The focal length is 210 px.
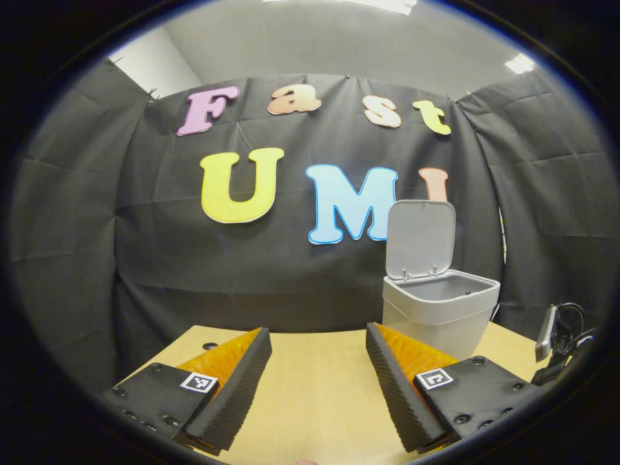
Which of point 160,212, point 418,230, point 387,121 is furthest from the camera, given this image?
point 387,121

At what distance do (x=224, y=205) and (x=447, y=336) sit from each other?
81.4 cm

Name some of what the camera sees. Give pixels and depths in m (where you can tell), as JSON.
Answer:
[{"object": "lid", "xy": [420, 239], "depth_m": 0.470}, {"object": "pale grey bin", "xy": [440, 310], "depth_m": 0.262}, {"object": "wooden table", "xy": [317, 400]}, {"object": "black cloth wall", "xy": [259, 258], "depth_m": 0.742}]

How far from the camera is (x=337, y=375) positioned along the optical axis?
16.61 inches

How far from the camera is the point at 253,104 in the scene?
30.87 inches

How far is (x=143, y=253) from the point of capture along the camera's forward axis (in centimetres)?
69.1

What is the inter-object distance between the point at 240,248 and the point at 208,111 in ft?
2.59

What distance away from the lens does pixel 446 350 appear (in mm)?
263

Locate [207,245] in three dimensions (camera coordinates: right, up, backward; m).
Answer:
(-0.394, -0.056, -0.726)

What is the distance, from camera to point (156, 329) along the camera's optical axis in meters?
0.67

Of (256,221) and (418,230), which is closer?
(418,230)

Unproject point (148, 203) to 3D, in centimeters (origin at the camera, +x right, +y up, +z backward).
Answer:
(-71.9, 15.2, -70.7)

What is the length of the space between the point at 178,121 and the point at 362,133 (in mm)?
916

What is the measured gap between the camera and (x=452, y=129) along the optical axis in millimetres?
883

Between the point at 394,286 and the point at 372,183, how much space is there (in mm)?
535

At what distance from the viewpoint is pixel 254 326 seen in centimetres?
72.5

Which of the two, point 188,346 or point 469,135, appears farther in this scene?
point 469,135

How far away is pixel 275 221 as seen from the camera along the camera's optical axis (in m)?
0.76
